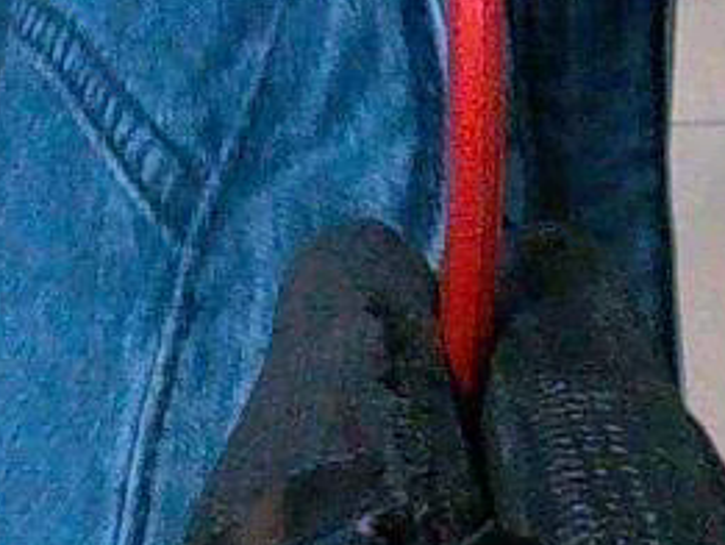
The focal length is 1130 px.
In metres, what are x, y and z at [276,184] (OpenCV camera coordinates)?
(-0.010, -0.011, 0.133)

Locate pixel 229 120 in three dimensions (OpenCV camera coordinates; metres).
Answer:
(-0.017, -0.019, 0.140)

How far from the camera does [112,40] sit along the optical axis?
161 mm

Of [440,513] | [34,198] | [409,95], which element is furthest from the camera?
[34,198]

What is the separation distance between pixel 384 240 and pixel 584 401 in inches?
0.92

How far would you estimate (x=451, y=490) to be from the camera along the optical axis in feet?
0.21

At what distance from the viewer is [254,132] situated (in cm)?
13.7

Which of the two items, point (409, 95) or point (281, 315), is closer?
point (281, 315)

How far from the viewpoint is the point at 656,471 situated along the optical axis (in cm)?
6.5

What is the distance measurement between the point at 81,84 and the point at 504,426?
0.11 metres

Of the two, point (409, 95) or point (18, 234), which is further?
point (18, 234)

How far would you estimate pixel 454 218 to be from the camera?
77 millimetres

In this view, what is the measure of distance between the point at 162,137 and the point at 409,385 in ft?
0.28

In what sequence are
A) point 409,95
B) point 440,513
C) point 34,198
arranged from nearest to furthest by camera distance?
point 440,513 → point 409,95 → point 34,198

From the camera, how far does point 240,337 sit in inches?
5.09

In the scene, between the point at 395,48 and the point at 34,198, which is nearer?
the point at 395,48

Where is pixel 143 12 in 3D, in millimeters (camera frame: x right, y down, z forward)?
(-31, -37, 158)

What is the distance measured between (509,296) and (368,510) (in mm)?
23

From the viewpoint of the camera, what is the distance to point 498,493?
0.07 meters

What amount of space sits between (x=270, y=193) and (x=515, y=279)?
58 mm

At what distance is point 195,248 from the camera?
0.14 m

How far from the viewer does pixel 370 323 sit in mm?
75
